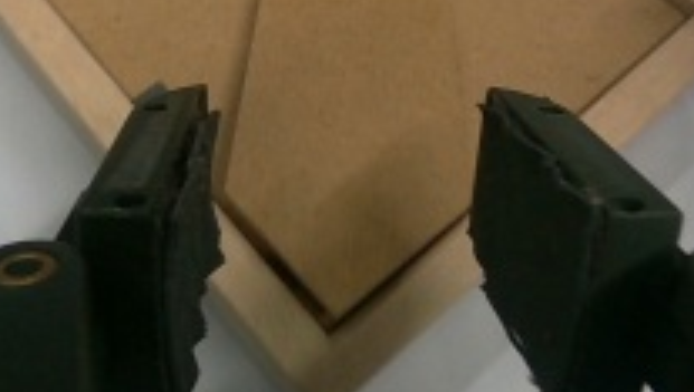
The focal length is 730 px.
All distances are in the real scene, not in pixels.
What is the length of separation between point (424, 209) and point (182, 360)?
0.173 ft

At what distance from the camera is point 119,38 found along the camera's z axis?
0.457 feet

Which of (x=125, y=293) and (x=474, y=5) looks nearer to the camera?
(x=125, y=293)

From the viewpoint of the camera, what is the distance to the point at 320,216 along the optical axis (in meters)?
0.125

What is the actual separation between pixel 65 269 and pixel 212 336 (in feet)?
0.269

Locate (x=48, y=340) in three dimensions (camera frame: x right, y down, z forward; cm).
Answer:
(-2.5, 1.2, 6.0)

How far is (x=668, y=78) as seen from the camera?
0.145 m

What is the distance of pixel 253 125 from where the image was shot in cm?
12.7

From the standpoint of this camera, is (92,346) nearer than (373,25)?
Yes

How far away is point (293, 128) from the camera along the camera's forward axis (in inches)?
5.10

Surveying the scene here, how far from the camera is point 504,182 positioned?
9.2 centimetres

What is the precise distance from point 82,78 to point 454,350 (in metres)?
0.090

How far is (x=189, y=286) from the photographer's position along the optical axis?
84mm

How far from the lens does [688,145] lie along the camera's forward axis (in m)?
0.175

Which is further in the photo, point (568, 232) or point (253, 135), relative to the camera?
point (253, 135)

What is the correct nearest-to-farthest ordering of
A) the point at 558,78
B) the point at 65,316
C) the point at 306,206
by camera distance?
the point at 65,316 → the point at 306,206 → the point at 558,78

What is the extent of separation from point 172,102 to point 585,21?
0.312ft

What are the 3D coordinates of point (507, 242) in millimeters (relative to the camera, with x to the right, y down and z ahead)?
(19, 5, 92)

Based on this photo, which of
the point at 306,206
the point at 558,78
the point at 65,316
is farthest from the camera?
the point at 558,78

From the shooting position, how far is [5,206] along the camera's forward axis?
152 mm

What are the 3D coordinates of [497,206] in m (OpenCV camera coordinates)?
(0.019, 0.001, 0.095)
